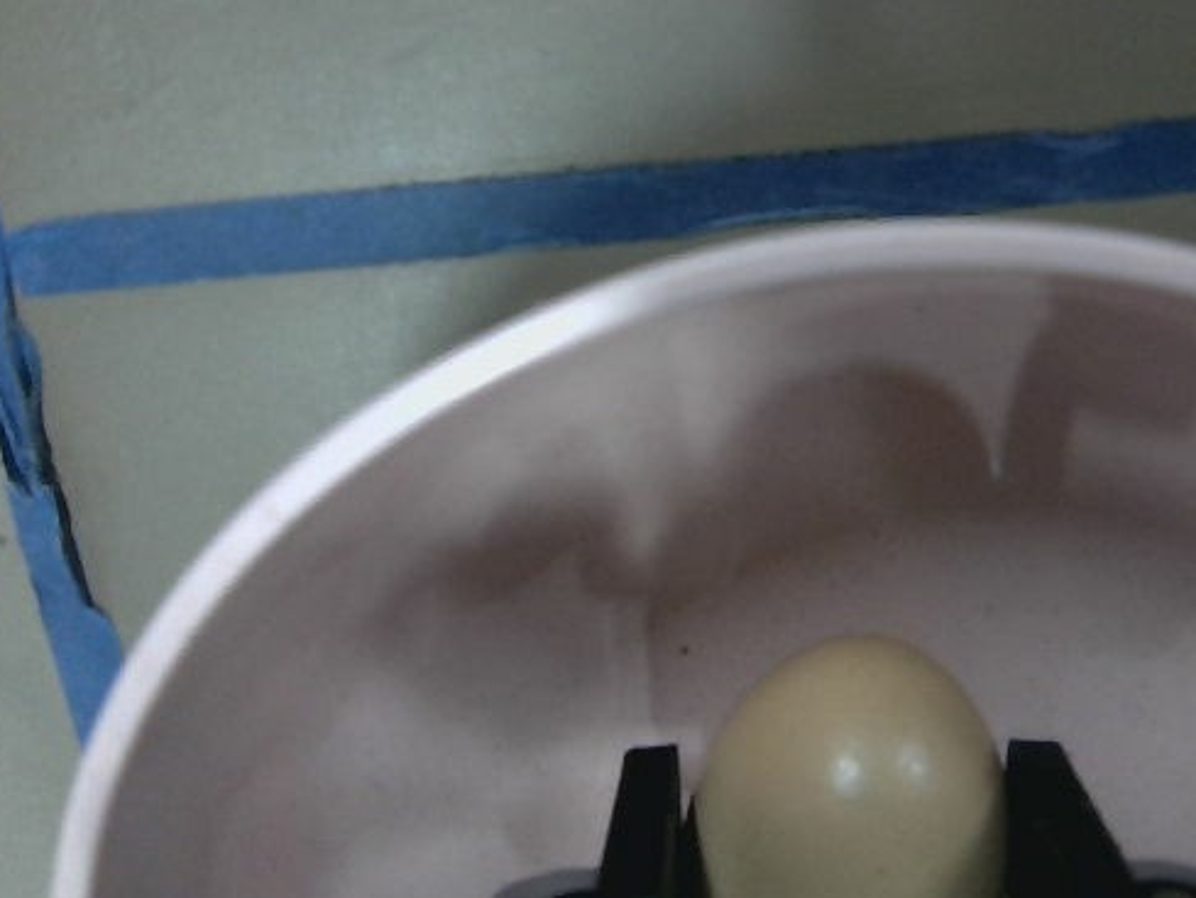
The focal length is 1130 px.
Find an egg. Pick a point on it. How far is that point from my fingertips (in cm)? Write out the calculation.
Where the fingertips would meet: at (840, 814), depth ≈ 16.0 cm
Egg: at (847, 794), depth ≈ 13.6 cm
Ahead = object depth - fingertip depth = 13.6 - 16.0 = -2.4 cm
Right of the fingertips ≈ -0.1 cm
Down from the fingertips ≈ -1.1 cm
Distance = √(ahead² + right² + down²) = √((-2.4)² + (-0.1)² + (-1.1)²) = 2.6 cm
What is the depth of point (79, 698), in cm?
16.2
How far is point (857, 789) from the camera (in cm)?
13.6
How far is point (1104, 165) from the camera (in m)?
0.146
